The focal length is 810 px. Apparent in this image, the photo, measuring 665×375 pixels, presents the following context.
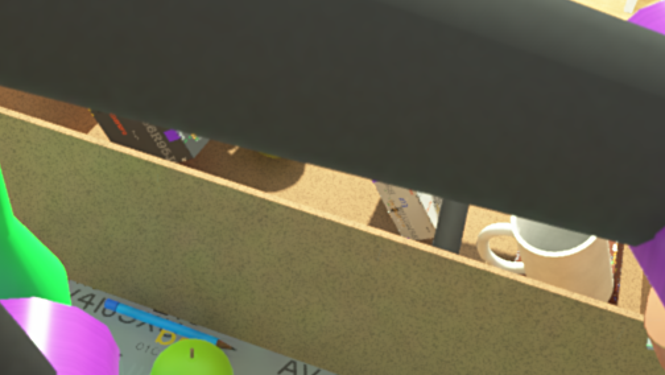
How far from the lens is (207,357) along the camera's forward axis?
0.610 m

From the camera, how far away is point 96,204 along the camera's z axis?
2.122ft

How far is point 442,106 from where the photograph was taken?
22.5 centimetres

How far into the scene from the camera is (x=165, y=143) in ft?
2.223

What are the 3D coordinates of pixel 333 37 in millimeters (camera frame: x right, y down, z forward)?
(0, -38, 211)

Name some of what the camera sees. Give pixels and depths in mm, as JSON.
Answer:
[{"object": "pen", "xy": [164, 324], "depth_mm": 689}]

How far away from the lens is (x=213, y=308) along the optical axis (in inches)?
26.79

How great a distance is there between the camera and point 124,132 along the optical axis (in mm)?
686

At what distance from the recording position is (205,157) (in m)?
0.864

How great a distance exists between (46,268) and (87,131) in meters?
0.429

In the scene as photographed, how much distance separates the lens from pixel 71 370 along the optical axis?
0.381 metres

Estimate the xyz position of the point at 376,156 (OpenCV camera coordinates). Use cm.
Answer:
(1.3, -0.9, 23.4)

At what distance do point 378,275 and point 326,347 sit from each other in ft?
0.346
